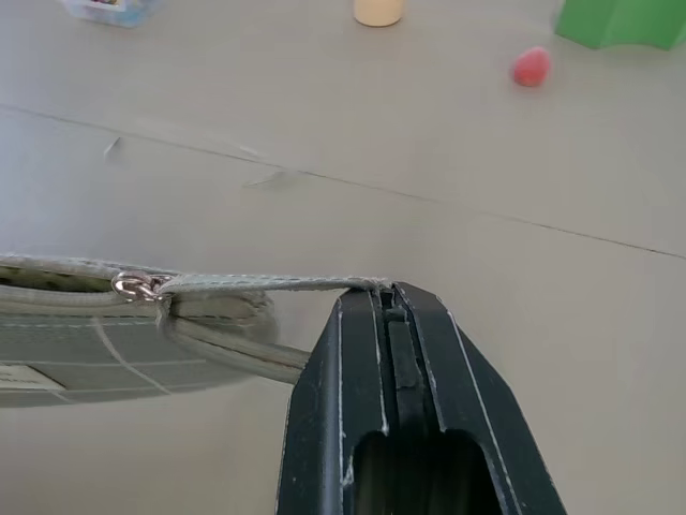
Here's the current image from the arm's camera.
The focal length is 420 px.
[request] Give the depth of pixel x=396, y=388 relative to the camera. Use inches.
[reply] approximately 2.5 in
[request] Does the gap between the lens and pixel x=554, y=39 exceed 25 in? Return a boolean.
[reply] false
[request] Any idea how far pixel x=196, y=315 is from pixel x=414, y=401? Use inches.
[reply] approximately 2.3 in
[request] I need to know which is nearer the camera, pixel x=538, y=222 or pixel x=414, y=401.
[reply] pixel x=414, y=401
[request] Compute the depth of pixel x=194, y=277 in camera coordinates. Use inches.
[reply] approximately 3.8 in
